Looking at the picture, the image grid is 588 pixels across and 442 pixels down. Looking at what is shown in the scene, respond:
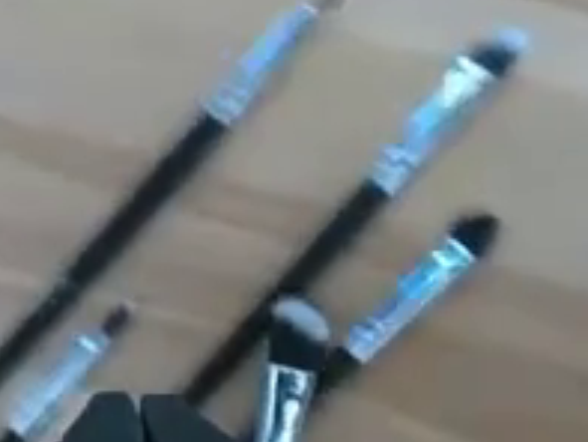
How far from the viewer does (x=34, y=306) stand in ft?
0.693

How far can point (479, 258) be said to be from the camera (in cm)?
20.5

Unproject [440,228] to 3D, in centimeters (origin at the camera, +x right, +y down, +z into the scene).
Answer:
(2.8, 0.2, 20.6)

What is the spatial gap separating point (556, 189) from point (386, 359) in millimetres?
46

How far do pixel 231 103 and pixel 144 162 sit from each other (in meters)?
0.022

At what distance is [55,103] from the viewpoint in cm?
21.4

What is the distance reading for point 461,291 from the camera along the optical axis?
20.5 cm

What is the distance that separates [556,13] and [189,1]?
0.238ft

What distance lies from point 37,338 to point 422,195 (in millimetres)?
87

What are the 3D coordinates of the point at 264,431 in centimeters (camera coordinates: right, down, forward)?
(-0.7, 4.4, 20.5)

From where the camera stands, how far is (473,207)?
0.675ft

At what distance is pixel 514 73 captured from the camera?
0.207 meters

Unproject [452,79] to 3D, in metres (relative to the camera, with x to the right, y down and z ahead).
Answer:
(0.030, -0.028, 0.208)

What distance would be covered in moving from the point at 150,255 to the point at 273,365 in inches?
1.38

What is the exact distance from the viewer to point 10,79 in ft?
0.704

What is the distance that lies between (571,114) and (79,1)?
0.104 metres

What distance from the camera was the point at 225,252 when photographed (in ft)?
0.686

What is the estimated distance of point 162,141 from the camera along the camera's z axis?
211 mm
